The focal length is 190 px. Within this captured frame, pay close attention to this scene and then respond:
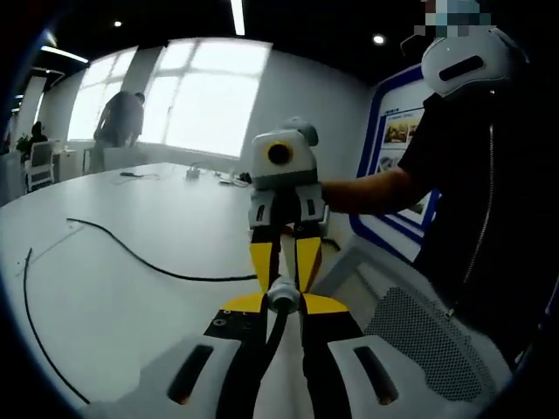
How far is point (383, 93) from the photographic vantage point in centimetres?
180.1

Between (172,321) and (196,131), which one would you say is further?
(196,131)

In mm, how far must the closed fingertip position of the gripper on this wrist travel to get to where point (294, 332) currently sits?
184

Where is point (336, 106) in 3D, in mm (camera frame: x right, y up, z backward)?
(732, 1431, -2145)

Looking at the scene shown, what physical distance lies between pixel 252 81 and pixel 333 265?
2.480 metres

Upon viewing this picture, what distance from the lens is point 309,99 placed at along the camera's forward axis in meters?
2.096

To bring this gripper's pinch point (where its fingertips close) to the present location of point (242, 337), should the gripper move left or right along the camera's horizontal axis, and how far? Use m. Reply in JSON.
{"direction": "left", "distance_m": 0.020}

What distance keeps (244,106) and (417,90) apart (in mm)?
2060

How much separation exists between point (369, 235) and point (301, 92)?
1.970m

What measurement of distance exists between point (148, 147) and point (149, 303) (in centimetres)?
267.9

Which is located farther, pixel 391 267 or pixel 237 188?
pixel 237 188

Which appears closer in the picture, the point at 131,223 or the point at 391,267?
the point at 391,267

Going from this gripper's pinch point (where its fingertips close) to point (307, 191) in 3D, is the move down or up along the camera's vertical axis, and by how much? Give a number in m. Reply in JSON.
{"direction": "up", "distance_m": 0.081}

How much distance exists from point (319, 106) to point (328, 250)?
1926 mm

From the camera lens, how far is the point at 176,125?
6.537ft

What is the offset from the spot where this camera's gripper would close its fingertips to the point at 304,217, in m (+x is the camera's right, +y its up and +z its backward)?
(0.017, 0.052, -0.063)

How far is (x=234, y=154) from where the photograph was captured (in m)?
2.210

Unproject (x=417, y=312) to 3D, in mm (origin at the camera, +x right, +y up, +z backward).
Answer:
(168, -125, -158)

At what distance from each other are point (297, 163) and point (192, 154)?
237.2 centimetres

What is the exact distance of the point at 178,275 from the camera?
0.290m

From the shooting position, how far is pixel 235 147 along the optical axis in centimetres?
218.4

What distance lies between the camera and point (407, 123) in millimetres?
1420

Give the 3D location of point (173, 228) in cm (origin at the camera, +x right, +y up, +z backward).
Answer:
(-31.1, -4.8, -46.0)

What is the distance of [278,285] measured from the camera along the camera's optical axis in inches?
4.73

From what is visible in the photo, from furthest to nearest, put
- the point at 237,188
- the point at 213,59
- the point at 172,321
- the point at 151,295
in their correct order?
the point at 213,59 → the point at 237,188 → the point at 151,295 → the point at 172,321

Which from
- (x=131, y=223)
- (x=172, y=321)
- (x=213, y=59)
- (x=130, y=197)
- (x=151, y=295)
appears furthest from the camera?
(x=213, y=59)

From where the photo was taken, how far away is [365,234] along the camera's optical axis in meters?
1.931
